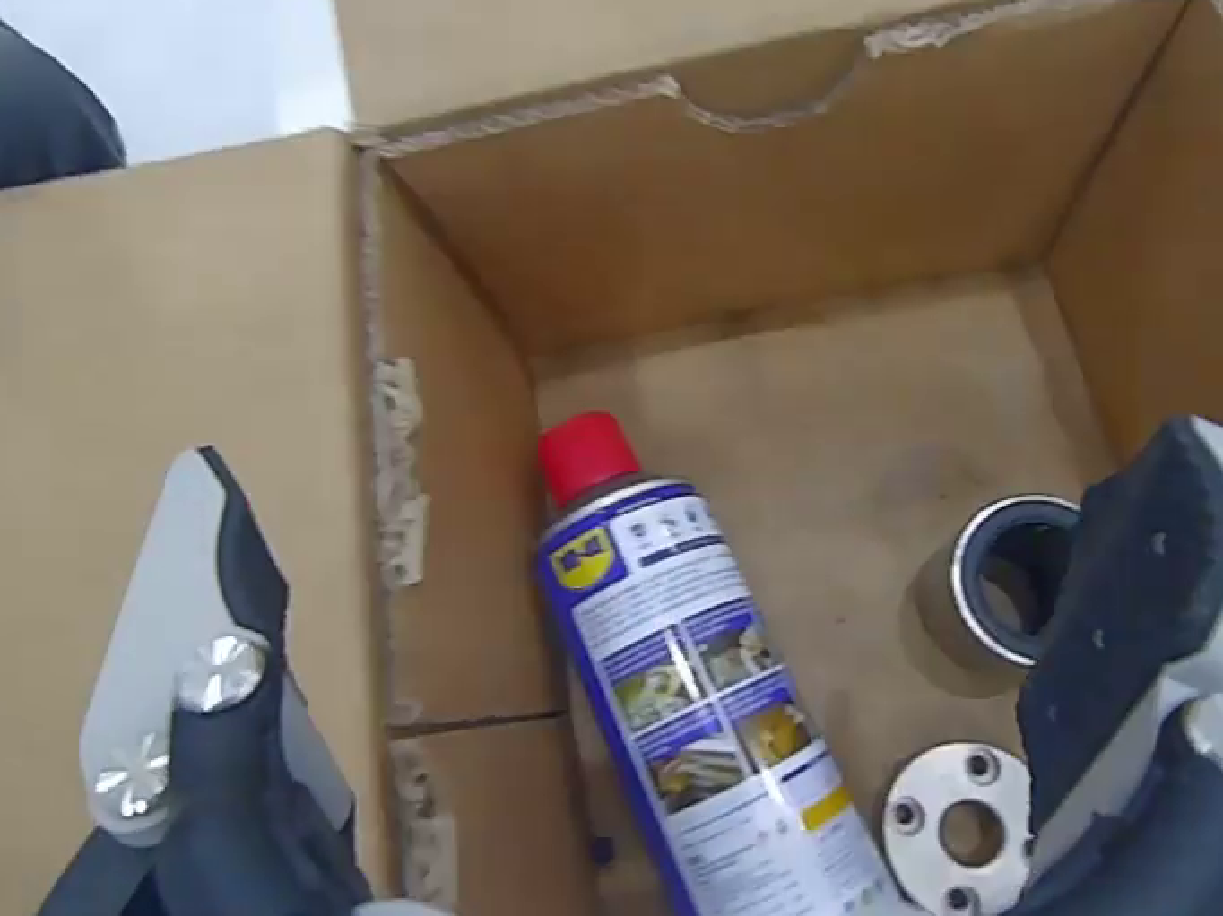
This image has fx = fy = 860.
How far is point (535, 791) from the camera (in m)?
0.253
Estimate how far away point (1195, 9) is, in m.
0.211
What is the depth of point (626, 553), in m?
0.274
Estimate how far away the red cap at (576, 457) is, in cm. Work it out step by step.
Real size: about 3.2 cm
Opposite edges: (543, 474), (624, 435)
Size in pixels = sqrt((624 - 543)^2 + (474 - 435)^2) = 90 px
Depth = focal length * real size / size in pixels = 860 * 3.2 / 90 = 30.6 cm
